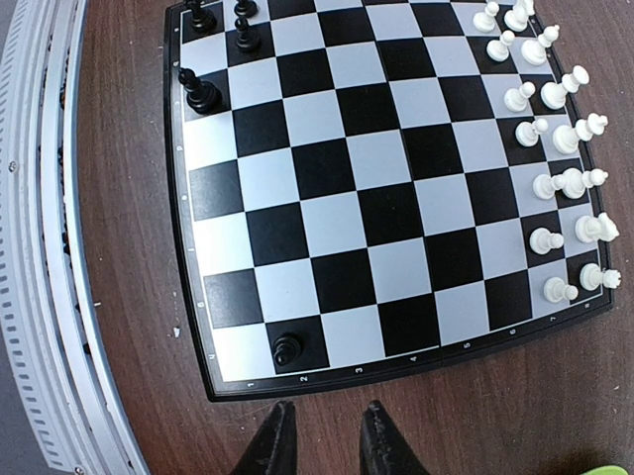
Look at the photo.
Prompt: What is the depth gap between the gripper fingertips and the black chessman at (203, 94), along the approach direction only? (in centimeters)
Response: about 13.4 centimetres

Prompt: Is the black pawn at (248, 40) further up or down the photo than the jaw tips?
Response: up

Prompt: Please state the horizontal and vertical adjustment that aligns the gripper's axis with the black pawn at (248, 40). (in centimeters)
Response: 4.9 centimetres to the left and 12.6 centimetres up

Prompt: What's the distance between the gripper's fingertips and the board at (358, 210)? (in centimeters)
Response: about 11.4 centimetres

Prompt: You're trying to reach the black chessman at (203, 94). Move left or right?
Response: left

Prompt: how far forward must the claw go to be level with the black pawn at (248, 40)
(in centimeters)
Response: about 15.6 centimetres

